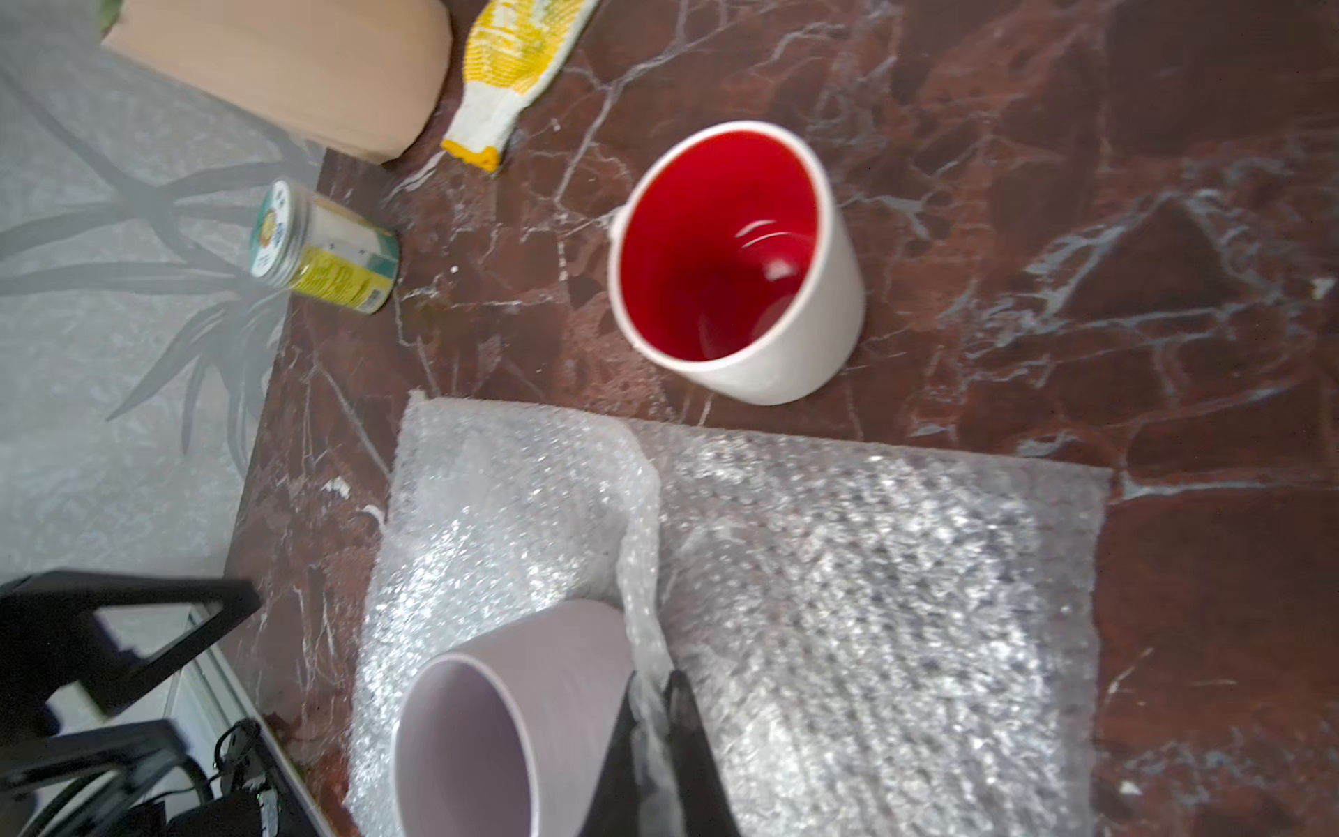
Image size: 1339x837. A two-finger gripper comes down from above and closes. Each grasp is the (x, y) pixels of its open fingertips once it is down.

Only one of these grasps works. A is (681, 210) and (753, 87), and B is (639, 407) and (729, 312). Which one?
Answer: B

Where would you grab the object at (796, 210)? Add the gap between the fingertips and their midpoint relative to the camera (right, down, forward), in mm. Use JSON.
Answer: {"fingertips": [[695, 407], [879, 233]], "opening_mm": 89, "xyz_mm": [48, -34, 179]}

